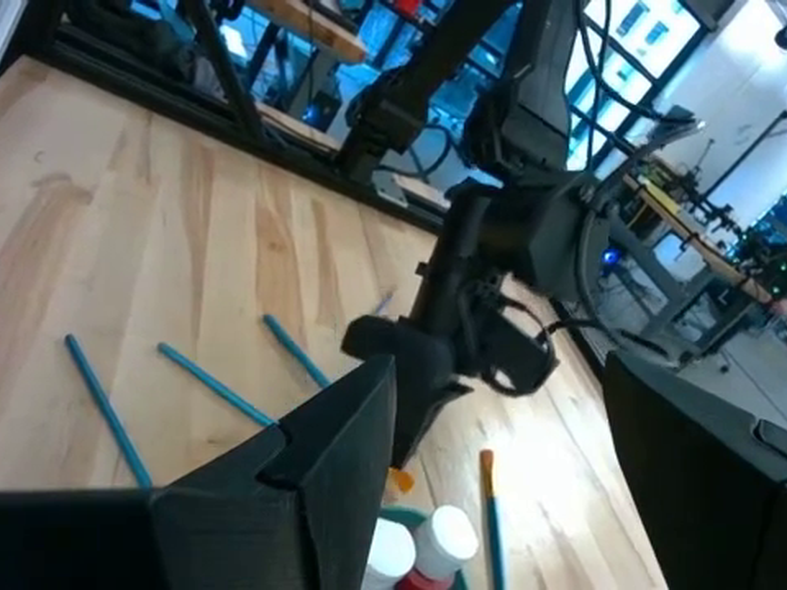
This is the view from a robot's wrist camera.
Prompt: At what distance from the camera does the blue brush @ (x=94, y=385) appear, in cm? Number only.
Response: 30.6

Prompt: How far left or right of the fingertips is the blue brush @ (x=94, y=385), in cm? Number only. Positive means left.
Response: +22.4

